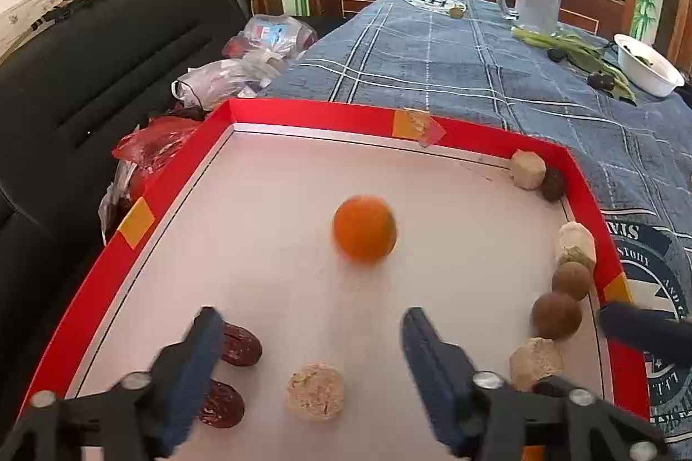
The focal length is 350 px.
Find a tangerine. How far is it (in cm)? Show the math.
Position in the image: (364, 226)
Edge pixels: (364, 196), (364, 262)
Size in pixels = 262 - 196 = 66 px
Physical size ~ 3.1 cm
Distance = focal length * physical size / size in pixels = 350 * 3.1 / 66 = 16.4 cm
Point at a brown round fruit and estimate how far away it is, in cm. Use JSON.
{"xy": [555, 317], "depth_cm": 12.3}
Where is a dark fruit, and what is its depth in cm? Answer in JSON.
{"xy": [224, 405], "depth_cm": 11.0}
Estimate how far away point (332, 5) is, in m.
1.13
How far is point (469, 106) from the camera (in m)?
0.28
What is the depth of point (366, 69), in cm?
32.7
